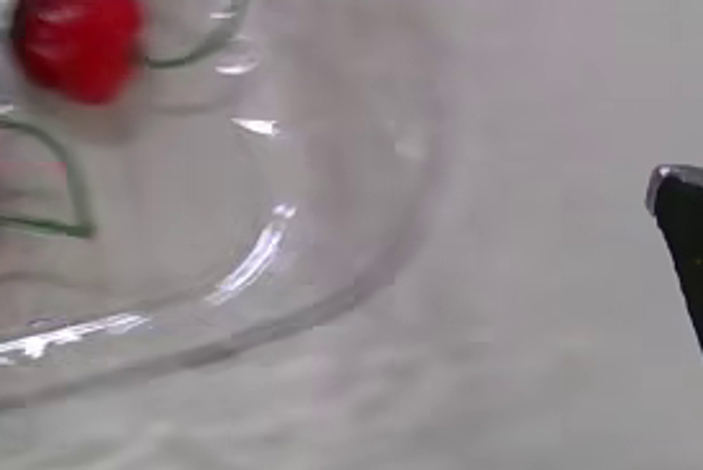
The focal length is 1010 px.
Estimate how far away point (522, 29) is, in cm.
26.5
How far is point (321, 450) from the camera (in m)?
0.224
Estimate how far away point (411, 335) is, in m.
0.235
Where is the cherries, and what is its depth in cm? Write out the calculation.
Location: (75, 32)
Edge pixels: (11, 34), (142, 34)
Apparent size = 142 − 11 = 131 px
True size ≈ 3.1 cm
Distance from the camera = focal length × true size / apparent size = 1010 × 3.1 / 131 = 23.9 cm
